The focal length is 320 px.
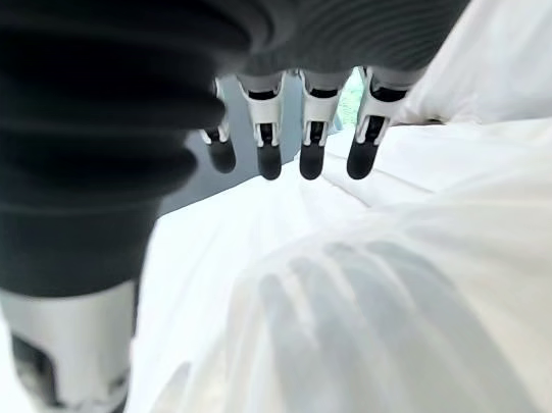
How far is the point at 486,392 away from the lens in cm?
15.9

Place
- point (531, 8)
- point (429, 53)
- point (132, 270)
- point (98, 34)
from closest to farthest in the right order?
point (98, 34), point (132, 270), point (429, 53), point (531, 8)

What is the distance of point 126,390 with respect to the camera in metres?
0.088

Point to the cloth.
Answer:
(449, 297)

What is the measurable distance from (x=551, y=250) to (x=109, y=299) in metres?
0.228

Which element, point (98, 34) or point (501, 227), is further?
point (501, 227)

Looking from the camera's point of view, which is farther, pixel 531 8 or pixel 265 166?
pixel 531 8

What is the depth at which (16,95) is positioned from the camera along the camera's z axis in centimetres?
4.7

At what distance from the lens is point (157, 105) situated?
5.8cm

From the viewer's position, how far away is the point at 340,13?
0.250 feet

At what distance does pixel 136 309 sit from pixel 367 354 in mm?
153

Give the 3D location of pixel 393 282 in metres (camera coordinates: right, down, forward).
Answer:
(0.076, 0.050, 0.209)

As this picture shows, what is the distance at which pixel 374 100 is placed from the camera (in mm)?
154

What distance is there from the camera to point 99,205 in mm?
58

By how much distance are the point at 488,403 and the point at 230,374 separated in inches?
5.78

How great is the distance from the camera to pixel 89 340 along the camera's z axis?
0.223ft

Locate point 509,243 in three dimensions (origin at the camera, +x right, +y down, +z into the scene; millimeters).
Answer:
(143, 23, 200)
